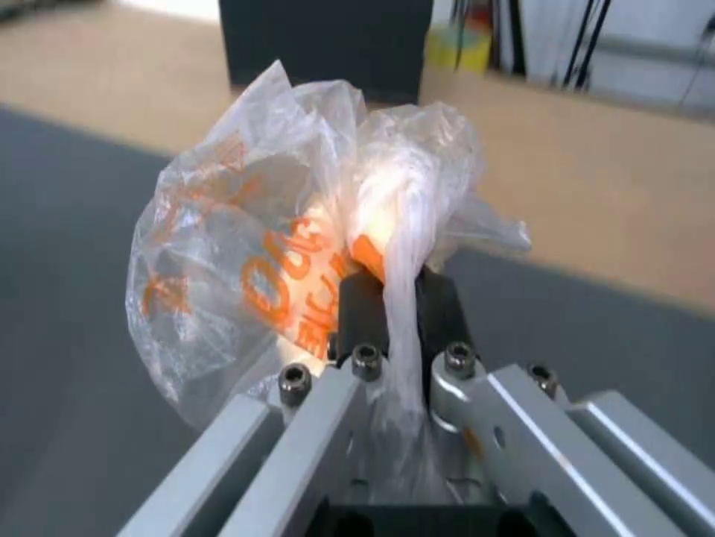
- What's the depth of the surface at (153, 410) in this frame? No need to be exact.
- Roughly 18 centimeters from the viewpoint.
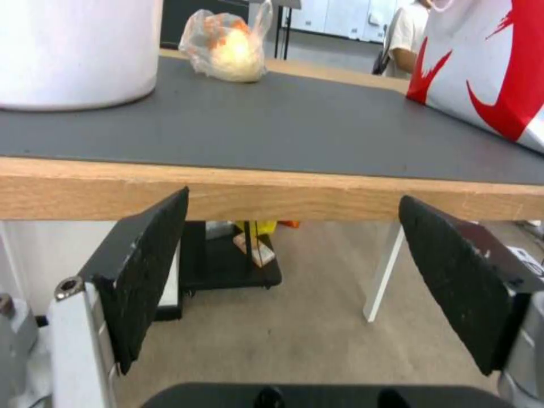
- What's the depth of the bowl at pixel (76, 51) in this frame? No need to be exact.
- Roughly 20 centimeters from the viewpoint.
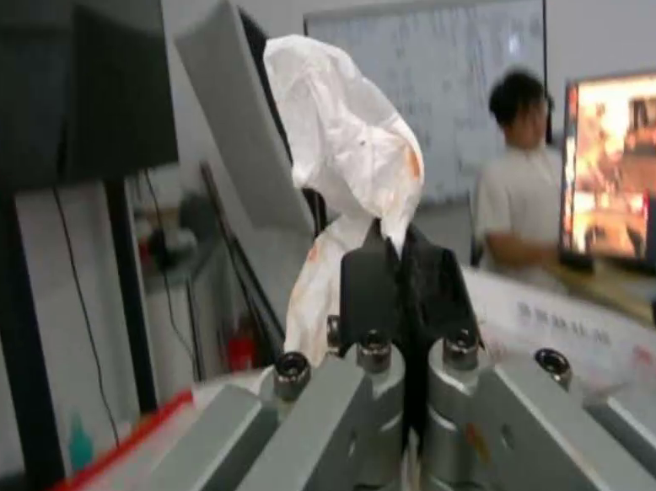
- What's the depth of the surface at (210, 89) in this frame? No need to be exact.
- Roughly 159 centimeters from the viewpoint.
